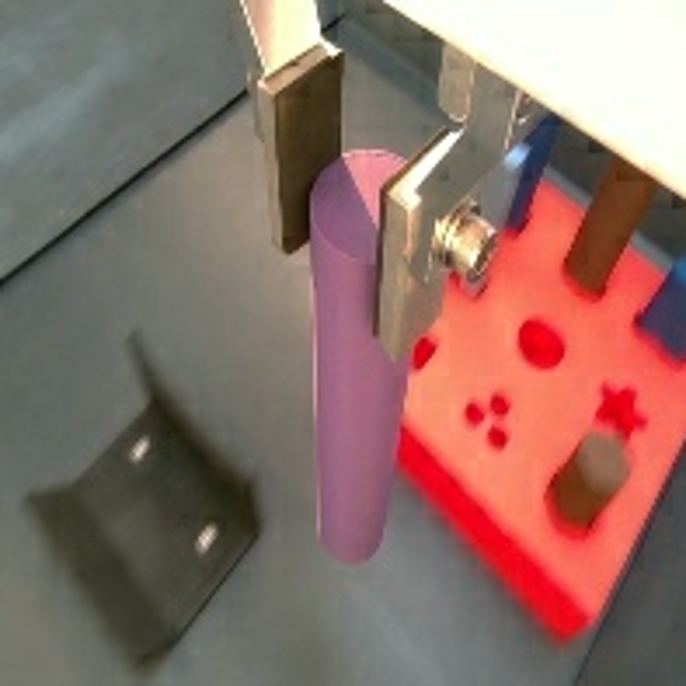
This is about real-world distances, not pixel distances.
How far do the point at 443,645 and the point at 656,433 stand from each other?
189 mm

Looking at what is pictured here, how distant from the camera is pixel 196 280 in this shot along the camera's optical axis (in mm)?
488

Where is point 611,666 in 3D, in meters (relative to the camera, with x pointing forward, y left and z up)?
(0.348, -0.174, -0.158)

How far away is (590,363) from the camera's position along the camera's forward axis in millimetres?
412

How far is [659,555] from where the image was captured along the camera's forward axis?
384 millimetres

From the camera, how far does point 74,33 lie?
504 millimetres

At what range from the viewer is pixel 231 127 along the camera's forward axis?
0.577m

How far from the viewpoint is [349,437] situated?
0.185 meters

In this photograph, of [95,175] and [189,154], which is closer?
[95,175]

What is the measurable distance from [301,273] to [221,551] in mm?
205

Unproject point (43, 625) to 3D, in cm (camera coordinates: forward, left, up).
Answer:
(35.4, 20.3, -14.4)

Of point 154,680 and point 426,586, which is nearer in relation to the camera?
point 154,680

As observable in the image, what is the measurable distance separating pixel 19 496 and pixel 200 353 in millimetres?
158

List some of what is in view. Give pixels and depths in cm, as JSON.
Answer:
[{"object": "dark fixture", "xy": [144, 524], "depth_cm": 38.1}, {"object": "board", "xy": [538, 454], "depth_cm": 37.6}]

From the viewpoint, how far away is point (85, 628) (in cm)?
35.5

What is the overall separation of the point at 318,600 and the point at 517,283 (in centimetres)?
24.2

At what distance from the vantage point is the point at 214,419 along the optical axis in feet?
1.406

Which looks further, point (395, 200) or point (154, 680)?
point (154, 680)
